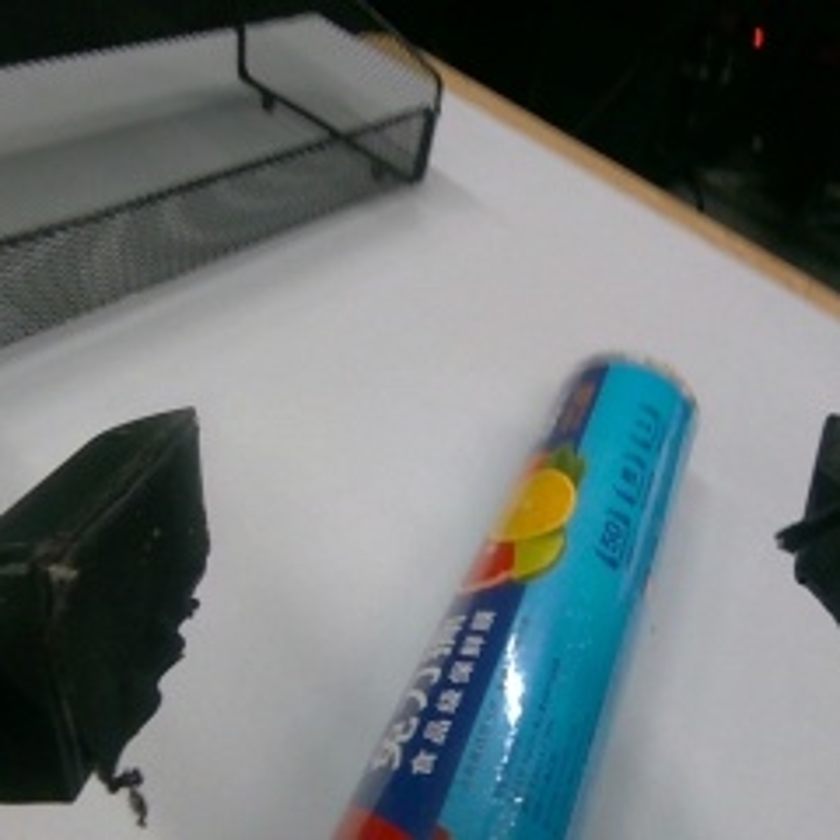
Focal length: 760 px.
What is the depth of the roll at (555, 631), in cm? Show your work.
True size ≈ 5.0 cm
Edges: (464, 586), (620, 664)
Size in the image = √((620 − 464)² + (664 − 586)²) = 174 px
Distance from the camera = focal length × true size ÷ size in the image = 760 × 5.0 ÷ 174 = 21.8 cm
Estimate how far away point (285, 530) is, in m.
0.287
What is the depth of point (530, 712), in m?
0.193
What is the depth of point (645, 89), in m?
1.689
